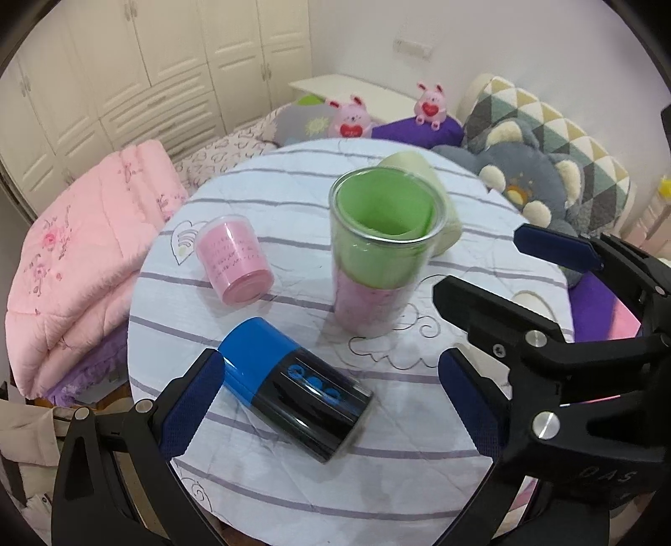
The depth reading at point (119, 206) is 622mm.
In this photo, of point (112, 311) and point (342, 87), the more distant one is point (342, 87).
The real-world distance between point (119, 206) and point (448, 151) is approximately 1086mm.
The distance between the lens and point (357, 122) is 558mm.
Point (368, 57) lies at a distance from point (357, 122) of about 1102mm.
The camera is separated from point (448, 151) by 684mm.
